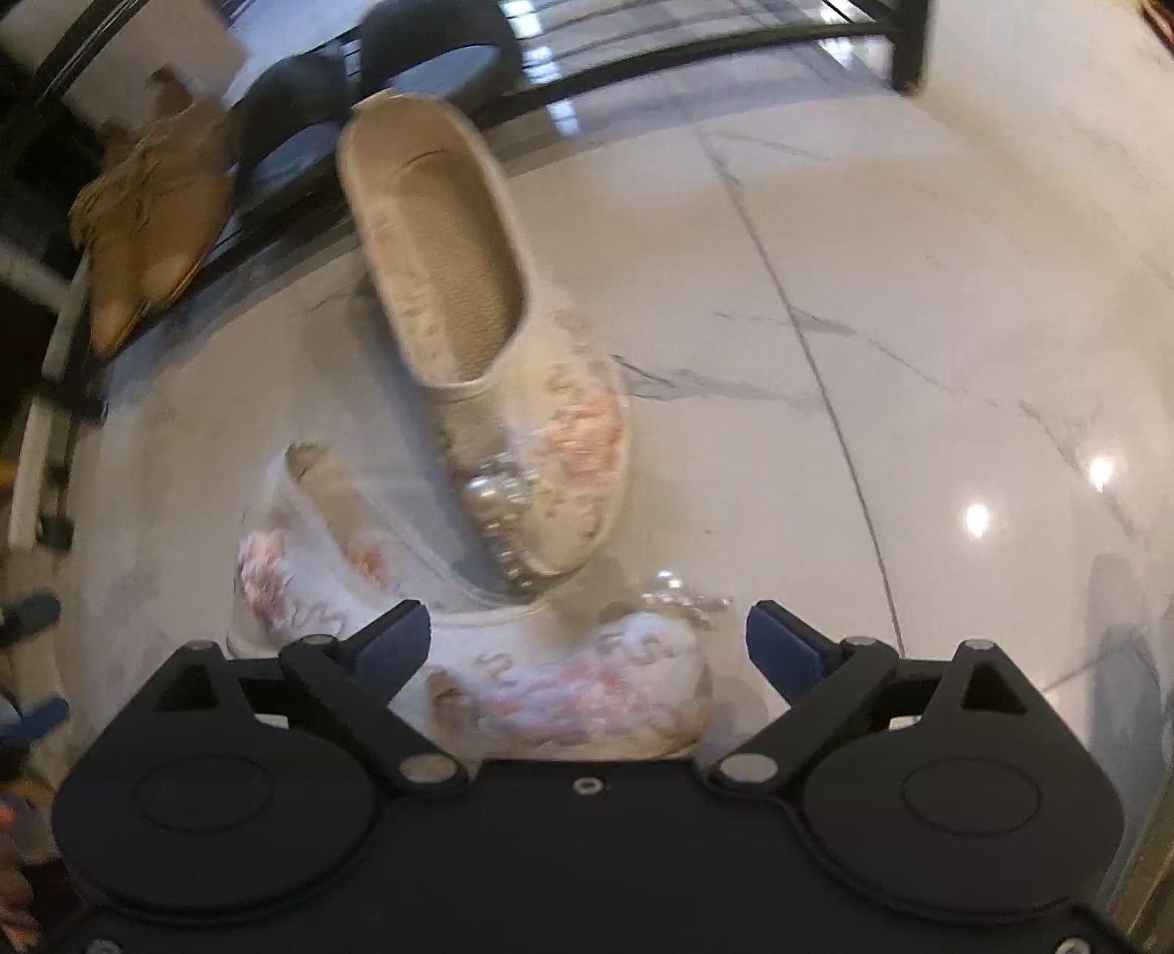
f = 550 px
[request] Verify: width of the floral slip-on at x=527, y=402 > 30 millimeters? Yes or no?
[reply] Yes.
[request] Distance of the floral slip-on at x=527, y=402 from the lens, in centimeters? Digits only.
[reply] 19.6
